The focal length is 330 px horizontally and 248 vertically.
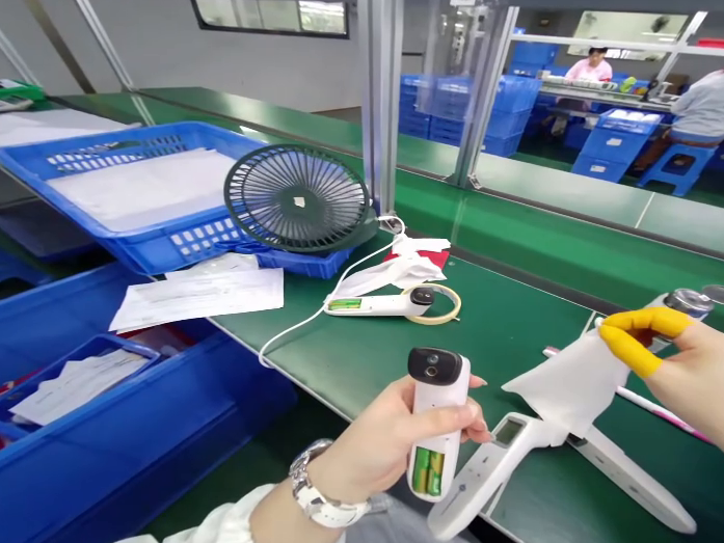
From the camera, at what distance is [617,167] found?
2.357 meters

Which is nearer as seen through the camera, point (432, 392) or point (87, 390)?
point (432, 392)

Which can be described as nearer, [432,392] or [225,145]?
[432,392]

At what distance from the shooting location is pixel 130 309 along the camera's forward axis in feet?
1.712

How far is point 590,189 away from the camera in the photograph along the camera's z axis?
0.840 metres

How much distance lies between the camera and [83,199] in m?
0.730

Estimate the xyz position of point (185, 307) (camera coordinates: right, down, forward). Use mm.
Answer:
(-240, 65, 501)

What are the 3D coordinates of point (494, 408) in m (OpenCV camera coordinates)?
(0.141, 0.193, 0.330)

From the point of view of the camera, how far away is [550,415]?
29.2cm

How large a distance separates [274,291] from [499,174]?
812 millimetres

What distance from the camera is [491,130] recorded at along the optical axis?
2403 mm

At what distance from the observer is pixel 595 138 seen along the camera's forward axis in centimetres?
231.8

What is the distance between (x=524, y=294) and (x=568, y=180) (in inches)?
28.63

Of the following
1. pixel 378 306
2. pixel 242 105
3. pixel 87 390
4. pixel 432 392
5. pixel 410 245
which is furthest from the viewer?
pixel 242 105

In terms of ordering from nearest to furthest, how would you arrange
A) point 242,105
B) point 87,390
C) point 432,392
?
1. point 432,392
2. point 87,390
3. point 242,105

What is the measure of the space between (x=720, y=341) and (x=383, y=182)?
518 millimetres

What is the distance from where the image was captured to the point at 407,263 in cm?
49.7

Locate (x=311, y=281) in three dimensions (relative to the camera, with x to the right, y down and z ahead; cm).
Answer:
(-7.4, 2.0, 51.7)

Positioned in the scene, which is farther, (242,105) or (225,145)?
(242,105)

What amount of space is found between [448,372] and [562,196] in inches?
33.90

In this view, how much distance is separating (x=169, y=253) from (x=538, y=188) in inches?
34.94

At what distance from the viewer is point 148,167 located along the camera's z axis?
875 millimetres

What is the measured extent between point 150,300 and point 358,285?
11.58 inches
